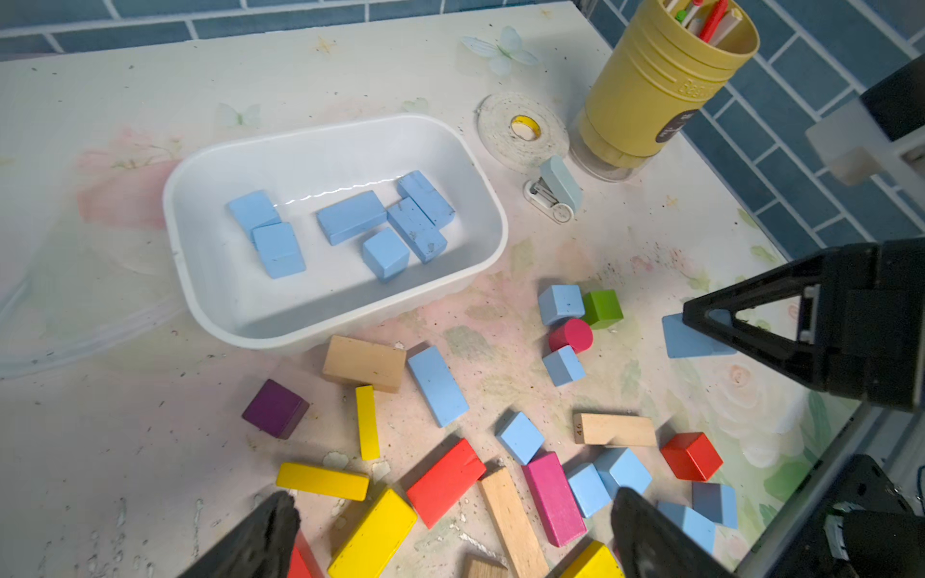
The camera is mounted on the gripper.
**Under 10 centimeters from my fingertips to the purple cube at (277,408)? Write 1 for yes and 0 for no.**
0

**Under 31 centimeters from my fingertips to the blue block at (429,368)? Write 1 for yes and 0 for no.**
1

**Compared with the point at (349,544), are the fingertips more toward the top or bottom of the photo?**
top

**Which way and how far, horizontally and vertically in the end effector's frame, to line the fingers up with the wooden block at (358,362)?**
left 7.3 centimeters / down 5.9 centimeters

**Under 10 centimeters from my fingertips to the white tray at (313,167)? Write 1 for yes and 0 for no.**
0

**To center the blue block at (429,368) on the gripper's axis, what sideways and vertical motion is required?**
left 2.0 centimeters / down 7.9 centimeters

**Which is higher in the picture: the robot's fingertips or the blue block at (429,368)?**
the blue block at (429,368)

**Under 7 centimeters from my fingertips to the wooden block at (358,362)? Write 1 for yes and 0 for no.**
0

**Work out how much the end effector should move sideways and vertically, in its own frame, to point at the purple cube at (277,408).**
left 12.3 centimeters / down 7.4 centimeters

